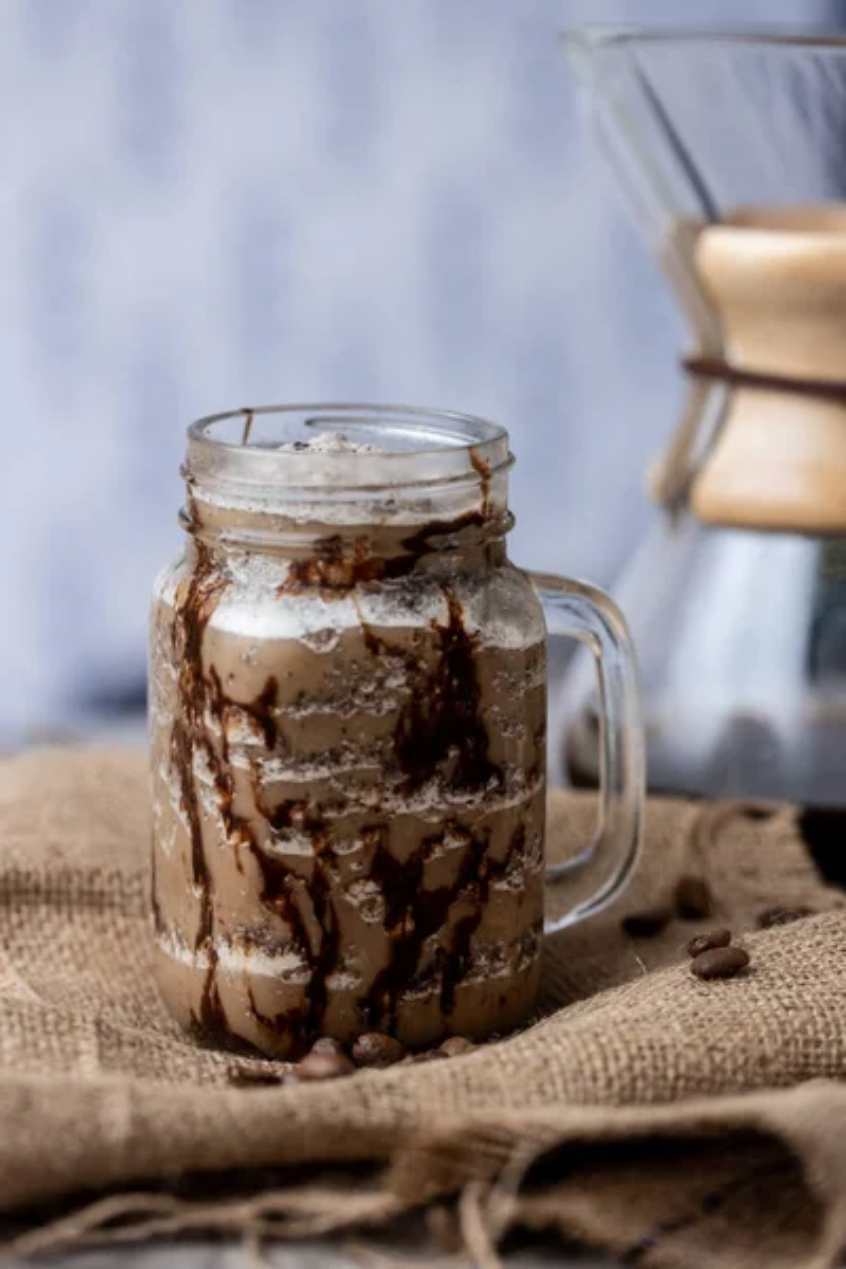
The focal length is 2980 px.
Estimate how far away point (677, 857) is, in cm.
75.6
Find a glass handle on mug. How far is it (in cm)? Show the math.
Position in the image: (614, 739)
Endpoints: (593, 586), (610, 899)
Size in the image = √((610 − 593)² + (899 − 586)²) = 313 px
Physical size ≈ 7.1 cm
Distance = focal length × physical size / size in the image = 2980 × 7.1 / 313 = 67.6 cm
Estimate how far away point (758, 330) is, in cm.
76.9
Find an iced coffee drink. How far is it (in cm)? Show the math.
Position in the image: (347, 734)
Endpoints: (347, 411), (347, 1039)
Size in the image = 1039 − 411 = 628 px
Physical size ≈ 13.0 cm
Distance = focal length × physical size / size in the image = 2980 × 13.0 / 628 = 61.7 cm
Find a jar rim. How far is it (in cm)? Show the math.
Position in the image: (347, 470)
Endpoints: (191, 449), (508, 445)
Size in the image = √((508 − 191)² + (449 − 445)²) = 317 px
Physical size ≈ 6.6 cm
Distance = focal length × physical size / size in the image = 2980 × 6.6 / 317 = 62.0 cm
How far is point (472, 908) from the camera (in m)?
0.627
